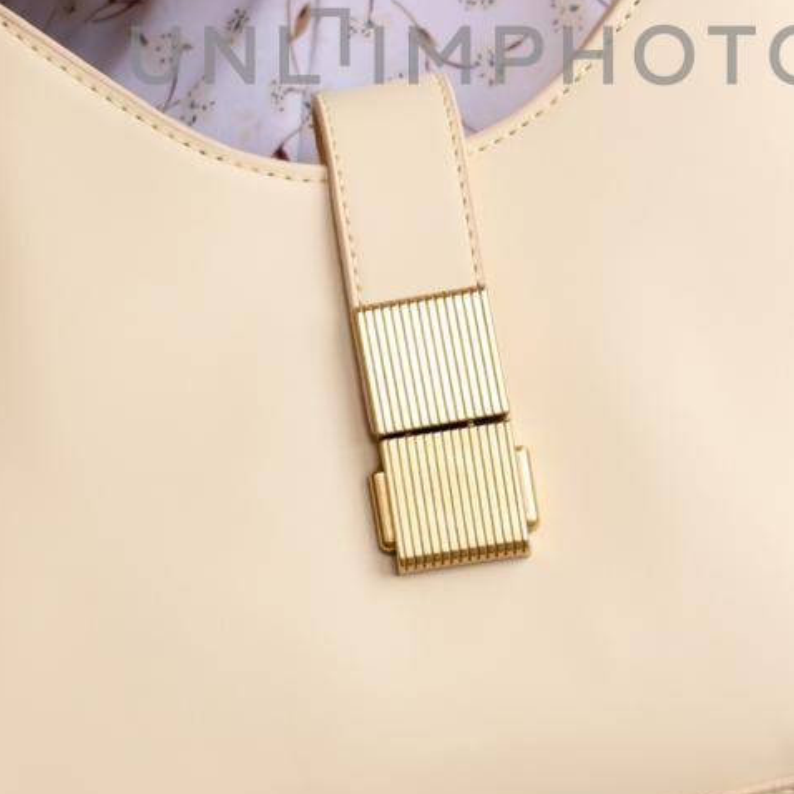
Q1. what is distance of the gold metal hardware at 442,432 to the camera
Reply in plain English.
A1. I'd say 91.5 centimeters.

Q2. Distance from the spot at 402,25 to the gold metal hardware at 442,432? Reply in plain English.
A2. Approximately 12.7 centimeters.

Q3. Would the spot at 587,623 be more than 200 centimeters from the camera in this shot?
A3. no

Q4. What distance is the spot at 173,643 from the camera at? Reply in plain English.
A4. Approximately 91.4 centimeters.

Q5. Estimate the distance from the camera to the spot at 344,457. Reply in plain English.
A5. That's 92.3 centimeters.

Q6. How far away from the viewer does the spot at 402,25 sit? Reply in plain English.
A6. About 100.5 centimeters from the camera.

